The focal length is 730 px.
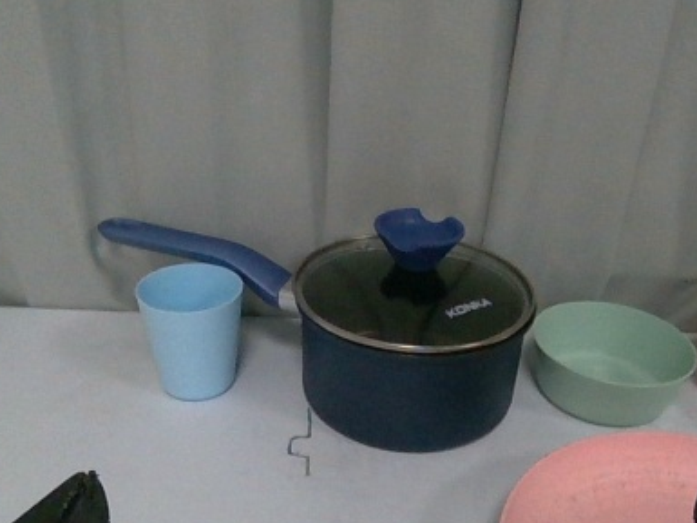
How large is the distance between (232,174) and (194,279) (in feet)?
0.28

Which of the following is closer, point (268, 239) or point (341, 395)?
point (341, 395)

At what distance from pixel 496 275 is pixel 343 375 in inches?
5.40

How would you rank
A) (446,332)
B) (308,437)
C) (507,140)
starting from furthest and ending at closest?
(507,140) > (308,437) > (446,332)

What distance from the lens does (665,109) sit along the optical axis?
0.55 m

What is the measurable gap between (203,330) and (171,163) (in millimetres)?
139

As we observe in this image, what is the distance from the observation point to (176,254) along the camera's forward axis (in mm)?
565

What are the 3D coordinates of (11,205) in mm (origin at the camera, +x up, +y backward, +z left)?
(45, -574, 270)

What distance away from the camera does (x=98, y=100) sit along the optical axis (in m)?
0.54

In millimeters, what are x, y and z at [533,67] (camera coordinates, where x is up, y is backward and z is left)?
(132, -516, -127)

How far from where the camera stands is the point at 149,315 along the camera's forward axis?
0.49 meters

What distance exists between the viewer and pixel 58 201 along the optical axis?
1.877 feet

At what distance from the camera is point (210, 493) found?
0.45 m

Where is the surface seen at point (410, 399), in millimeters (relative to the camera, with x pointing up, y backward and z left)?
(-90, -467, -40)

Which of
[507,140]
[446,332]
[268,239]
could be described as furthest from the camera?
[268,239]

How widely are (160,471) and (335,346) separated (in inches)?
5.66

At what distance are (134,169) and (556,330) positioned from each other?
0.36 m

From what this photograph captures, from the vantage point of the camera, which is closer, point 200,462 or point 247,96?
point 200,462

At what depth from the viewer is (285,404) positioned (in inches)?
21.12

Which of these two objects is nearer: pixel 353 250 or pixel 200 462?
pixel 200 462

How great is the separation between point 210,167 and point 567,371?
306 millimetres

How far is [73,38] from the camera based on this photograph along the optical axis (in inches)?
20.38

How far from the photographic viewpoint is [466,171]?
22.20 inches
